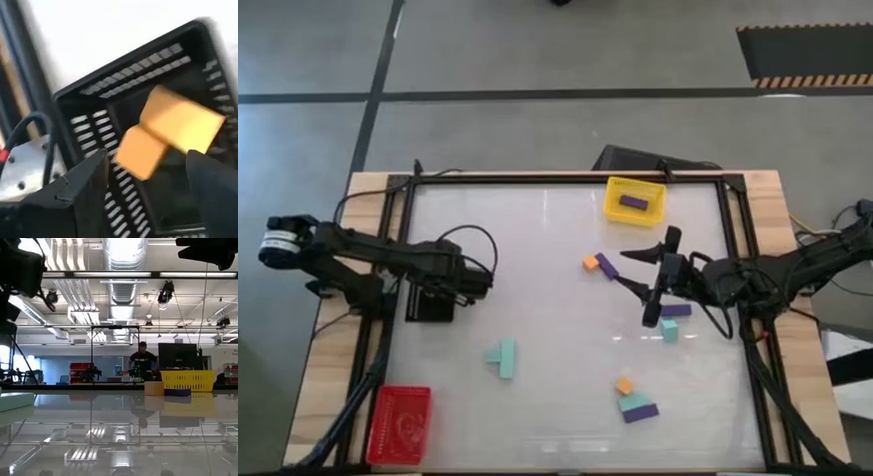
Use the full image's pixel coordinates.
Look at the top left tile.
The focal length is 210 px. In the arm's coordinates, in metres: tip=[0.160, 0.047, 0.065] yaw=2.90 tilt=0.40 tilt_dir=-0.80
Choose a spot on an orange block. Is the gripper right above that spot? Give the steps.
Orange block: at (174, 129)
Where the gripper would land: (162, 141)
Error right in the image ≈ 0.008 m
Error up in the image ≈ 0.009 m
Image right, in the arm's axes = (cos(yaw), sin(yaw)) = (cos(2.90), sin(2.90)) = (-0.971, 0.239)
Image up, in the arm's axes = (-sin(yaw), cos(yaw)) = (-0.239, -0.971)
Move = error right × image right + error up × image up = 0.008 × (-0.971, 0.239) + 0.009 × (-0.239, -0.971) = (-0.010, -0.007) m
Goal = tip + move = (0.160, 0.047) + (-0.010, -0.007) = (0.150, 0.040) m
Distance to move = √((-0.010)² + (-0.007)²) = 0.012 m
Lined up (within 0.02 m)? 0.012 < 0.02, so yes
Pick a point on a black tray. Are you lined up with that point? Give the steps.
Black tray: at (114, 99)
Where the gripper would land: (162, 141)
Error right in the image ≈ -0.049 m
Error up in the image ≈ 0.026 m
Image right, in the arm's axes = (cos(yaw), sin(yaw)) = (cos(2.90), sin(2.90)) = (-0.971, 0.239)
Image up, in the arm's axes = (-sin(yaw), cos(yaw)) = (-0.239, -0.971)
Move = error right × image right + error up × image up = -0.049 × (-0.971, 0.239) + 0.026 × (-0.239, -0.971) = (0.041, -0.037) m
Goal = tip + move = (0.160, 0.047) + (0.041, -0.037) = (0.201, 0.010) m
Distance to move = √(0.041² + (-0.037)²) = 0.055 m
Lined up (within 0.02 m)? 0.055 ≥ 0.02, so no
